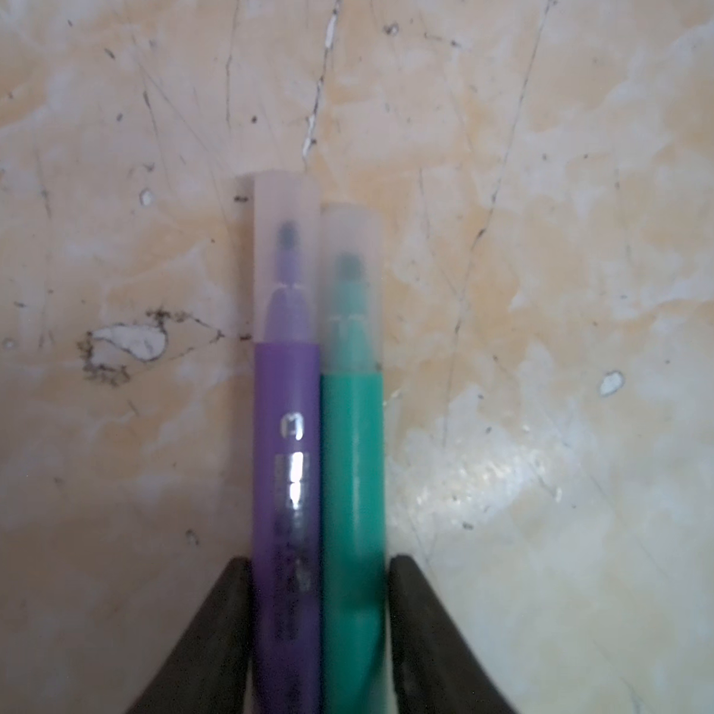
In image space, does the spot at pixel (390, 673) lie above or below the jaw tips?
below

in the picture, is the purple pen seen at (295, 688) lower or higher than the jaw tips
lower

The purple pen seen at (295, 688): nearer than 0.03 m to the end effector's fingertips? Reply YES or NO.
YES

